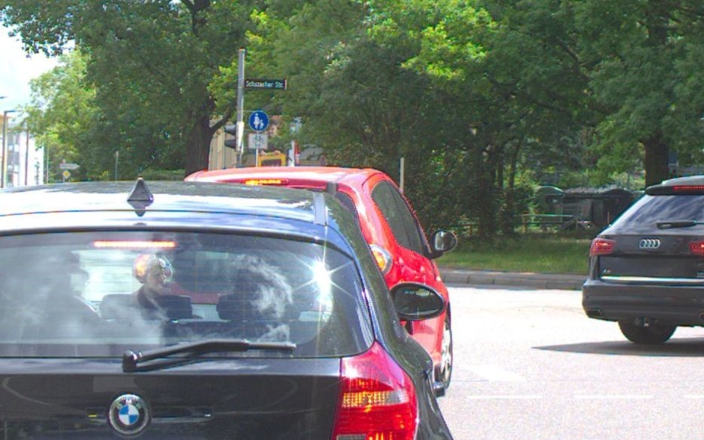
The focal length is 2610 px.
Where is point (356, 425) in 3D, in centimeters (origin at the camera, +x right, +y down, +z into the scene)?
(1, 50, 634)

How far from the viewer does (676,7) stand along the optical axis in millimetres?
47121

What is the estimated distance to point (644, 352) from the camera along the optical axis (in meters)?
21.4

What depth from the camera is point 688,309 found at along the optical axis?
21.0 m

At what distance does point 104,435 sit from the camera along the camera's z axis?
6.20 meters

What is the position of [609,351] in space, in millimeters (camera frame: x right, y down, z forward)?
(2092, 1060, 21329)

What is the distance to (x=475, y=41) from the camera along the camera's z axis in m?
48.9

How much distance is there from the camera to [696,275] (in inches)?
824

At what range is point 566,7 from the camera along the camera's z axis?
161 ft

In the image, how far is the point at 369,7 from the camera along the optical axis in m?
55.8

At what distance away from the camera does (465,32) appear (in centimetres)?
4958

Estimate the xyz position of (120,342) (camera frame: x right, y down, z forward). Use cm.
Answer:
(-60, 32, 675)
